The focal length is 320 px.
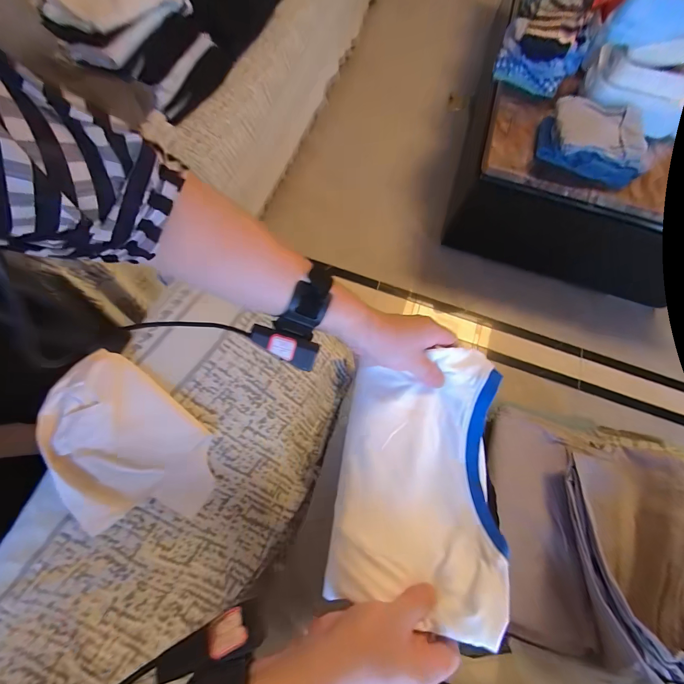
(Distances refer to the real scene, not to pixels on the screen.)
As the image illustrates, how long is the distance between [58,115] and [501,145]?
1.123 m

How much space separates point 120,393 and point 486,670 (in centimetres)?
67.1

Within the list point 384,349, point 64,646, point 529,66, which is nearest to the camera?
point 384,349

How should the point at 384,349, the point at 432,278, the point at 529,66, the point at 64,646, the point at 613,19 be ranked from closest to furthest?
the point at 384,349 → the point at 64,646 → the point at 613,19 → the point at 529,66 → the point at 432,278

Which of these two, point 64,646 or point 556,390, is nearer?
point 64,646

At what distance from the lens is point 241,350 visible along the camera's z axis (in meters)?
0.557

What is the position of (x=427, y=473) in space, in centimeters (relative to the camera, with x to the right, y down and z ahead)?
(8.9, 13.7, 33.3)

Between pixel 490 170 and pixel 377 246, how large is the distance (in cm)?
50.2

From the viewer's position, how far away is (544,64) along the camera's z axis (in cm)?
94.6

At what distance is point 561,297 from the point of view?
4.360 ft

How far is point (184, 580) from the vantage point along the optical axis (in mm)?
474

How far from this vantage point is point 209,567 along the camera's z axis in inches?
19.32

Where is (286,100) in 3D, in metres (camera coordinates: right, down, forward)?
(-0.207, -0.898, 1.188)

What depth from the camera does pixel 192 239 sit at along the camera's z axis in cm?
26.8

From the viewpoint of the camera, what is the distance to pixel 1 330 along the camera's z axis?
1.449 feet

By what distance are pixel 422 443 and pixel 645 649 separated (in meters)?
0.355

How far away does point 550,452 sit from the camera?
0.498 meters

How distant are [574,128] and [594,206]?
0.224m

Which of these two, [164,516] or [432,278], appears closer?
[164,516]

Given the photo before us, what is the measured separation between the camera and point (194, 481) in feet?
1.631

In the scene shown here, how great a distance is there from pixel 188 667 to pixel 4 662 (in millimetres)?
415

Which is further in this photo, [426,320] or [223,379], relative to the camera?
[223,379]

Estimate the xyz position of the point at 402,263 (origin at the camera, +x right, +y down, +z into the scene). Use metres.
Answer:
(0.257, -0.329, 1.344)
